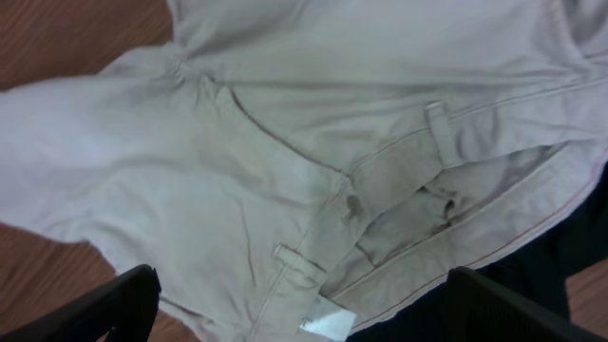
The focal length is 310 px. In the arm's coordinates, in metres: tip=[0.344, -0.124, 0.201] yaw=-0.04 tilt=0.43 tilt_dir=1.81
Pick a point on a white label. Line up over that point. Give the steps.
White label: pixel (328, 321)
Where the gripper would land: (329, 203)
Gap right in the picture: about 0.000 m
Gap up in the picture: about -0.109 m
Picture right, in the arm's axes = (cos(yaw), sin(yaw)) = (cos(-0.04), sin(-0.04)) = (0.999, -0.040)
Picture up, in the arm's axes = (-sin(yaw), cos(yaw)) = (0.040, 0.999)
Move = gap right * picture right + gap up * picture up = 0.000 * (0.999, -0.040) + (-0.109) * (0.040, 0.999) = (-0.004, -0.109) m
New position = tip + move = (0.344, -0.124) + (-0.004, -0.109) = (0.340, -0.233) m
Distance to move = sqrt((-0.004)^2 + (-0.109)^2) = 0.109 m
Already lined up (within 0.02 m)? 0.109 >= 0.02, so no
